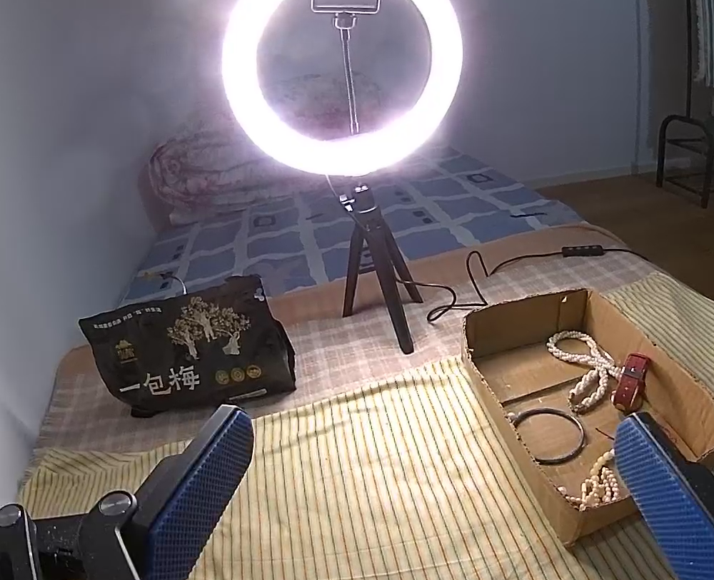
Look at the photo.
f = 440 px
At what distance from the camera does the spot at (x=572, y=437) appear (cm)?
Maybe 35.5 cm.
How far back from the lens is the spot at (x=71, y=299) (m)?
Depth: 0.691 m.
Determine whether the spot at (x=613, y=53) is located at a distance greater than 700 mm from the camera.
yes
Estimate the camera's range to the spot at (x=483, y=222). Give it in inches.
34.5 in.
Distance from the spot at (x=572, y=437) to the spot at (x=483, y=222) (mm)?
596 mm or so.
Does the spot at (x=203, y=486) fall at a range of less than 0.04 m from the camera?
no
